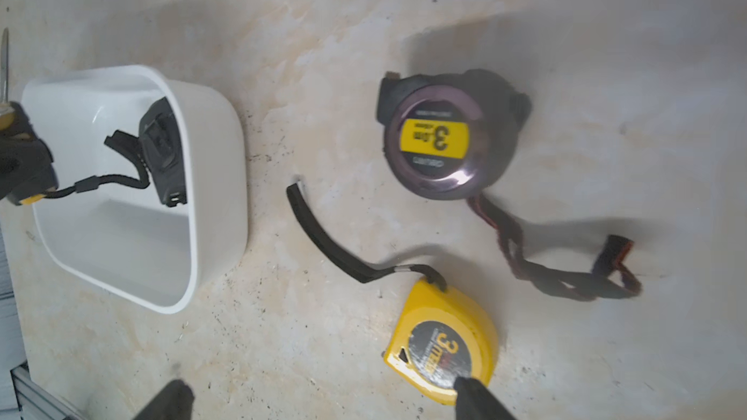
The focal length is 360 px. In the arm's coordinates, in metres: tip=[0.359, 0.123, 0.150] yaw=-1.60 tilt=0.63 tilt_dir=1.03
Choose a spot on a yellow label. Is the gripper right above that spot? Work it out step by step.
Yellow label: at (447, 137)
Going straight down, the gripper lands at: (456, 238)
Gap right in the image ~ 0.001 m
Gap up in the image ~ 0.057 m
Image right, in the arm's axes = (cos(yaw), sin(yaw)) = (cos(-1.60), sin(-1.60)) = (-0.029, -1.000)
Image up, in the arm's axes = (-sin(yaw), cos(yaw)) = (1.000, -0.029)
Move = gap right * image right + gap up * image up = 0.001 * (-0.029, -1.000) + 0.057 * (1.000, -0.029) = (0.057, -0.003) m
New position = tip + move = (0.359, 0.123) + (0.057, -0.003) = (0.416, 0.120) m
Distance to move = sqrt(0.057**2 + (-0.003)**2) = 0.057 m
Lined up (within 0.02 m)? 0.057 >= 0.02, so no
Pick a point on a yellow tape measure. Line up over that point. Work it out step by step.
Yellow tape measure: at (444, 346)
Going straight down, the gripper lands at: (456, 238)
Gap right in the image ~ 0.002 m
Gap up in the image ~ -0.050 m
Image right, in the arm's axes = (cos(yaw), sin(yaw)) = (cos(-1.60), sin(-1.60)) = (-0.029, -1.000)
Image up, in the arm's axes = (-sin(yaw), cos(yaw)) = (1.000, -0.029)
Move = gap right * image right + gap up * image up = 0.002 * (-0.029, -1.000) + (-0.050) * (1.000, -0.029) = (-0.050, -0.001) m
New position = tip + move = (0.359, 0.123) + (-0.050, -0.001) = (0.309, 0.122) m
Distance to move = sqrt((-0.050)**2 + (-0.001)**2) = 0.050 m
Already lined up (within 0.02 m)? 0.050 >= 0.02, so no
